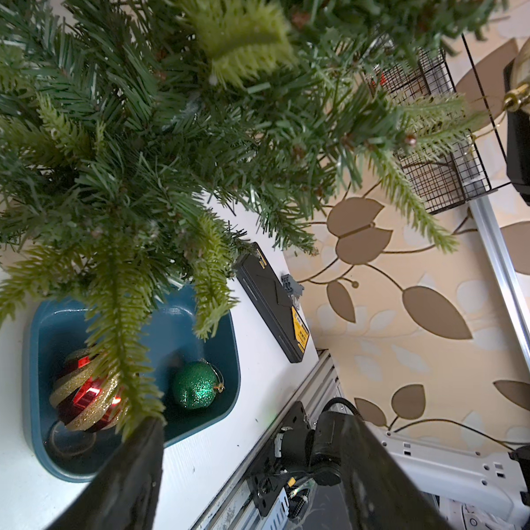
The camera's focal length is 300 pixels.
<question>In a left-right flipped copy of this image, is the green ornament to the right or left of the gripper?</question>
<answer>Right</answer>
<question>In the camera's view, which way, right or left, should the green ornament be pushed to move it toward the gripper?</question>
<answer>Right</answer>
